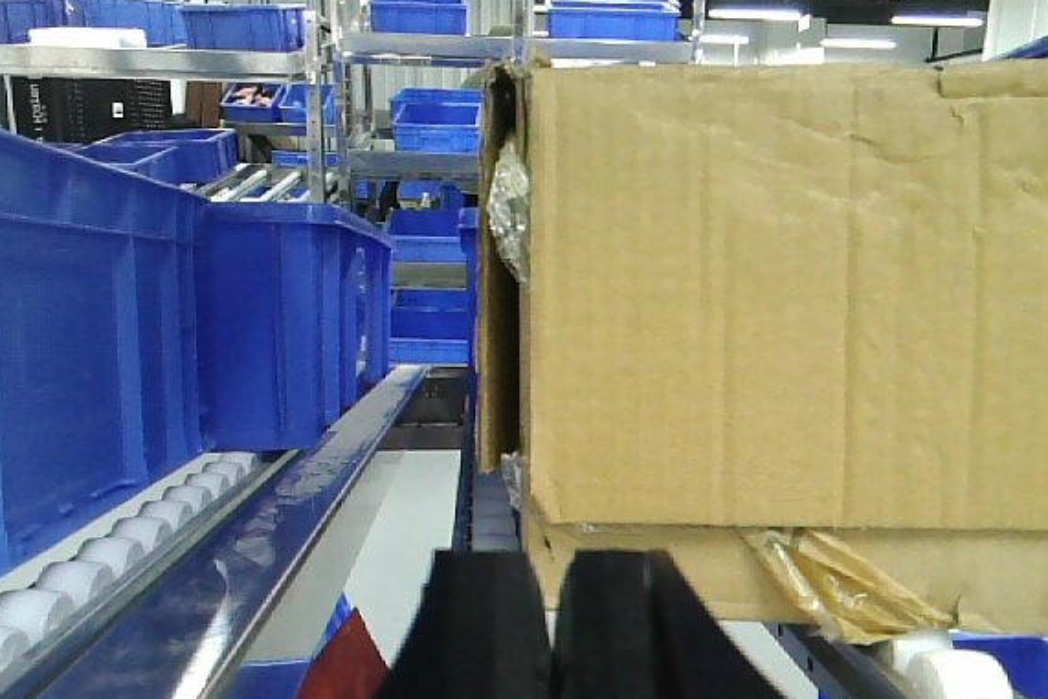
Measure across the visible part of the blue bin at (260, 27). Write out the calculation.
Physical size ≈ 29.1 cm
Edges: (186, 27), (303, 27)
Size in the image = 303 − 186 = 117 px
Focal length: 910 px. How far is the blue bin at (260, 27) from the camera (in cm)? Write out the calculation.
Distance = focal length × physical size / size in the image = 910 × 29.1 / 117 = 226.3 cm
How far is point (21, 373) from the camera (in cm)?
34.3
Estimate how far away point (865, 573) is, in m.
0.306
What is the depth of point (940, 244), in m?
0.296
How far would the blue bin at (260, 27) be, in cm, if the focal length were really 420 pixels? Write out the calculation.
Distance = focal length × physical size / size in the image = 420 × 29.1 / 117 = 104.5 cm
